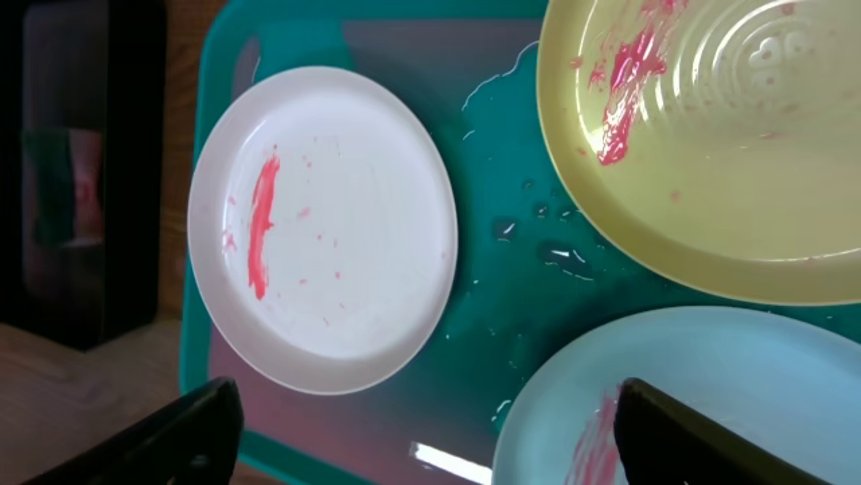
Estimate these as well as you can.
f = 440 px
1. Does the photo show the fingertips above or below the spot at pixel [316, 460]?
Above
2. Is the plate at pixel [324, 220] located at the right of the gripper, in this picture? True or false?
False
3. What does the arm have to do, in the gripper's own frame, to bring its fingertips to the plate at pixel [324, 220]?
Left: 2.5 inches, down: 1.1 inches, forward: 6.9 inches
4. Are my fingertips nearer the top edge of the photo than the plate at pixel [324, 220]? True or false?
False
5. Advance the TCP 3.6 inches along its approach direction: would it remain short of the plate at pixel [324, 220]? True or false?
True
